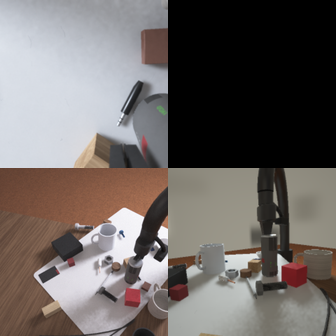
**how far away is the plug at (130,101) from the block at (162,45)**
54 mm

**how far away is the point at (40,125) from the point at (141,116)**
97 mm

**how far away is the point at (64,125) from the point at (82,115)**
20 mm

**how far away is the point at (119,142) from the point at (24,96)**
101 mm

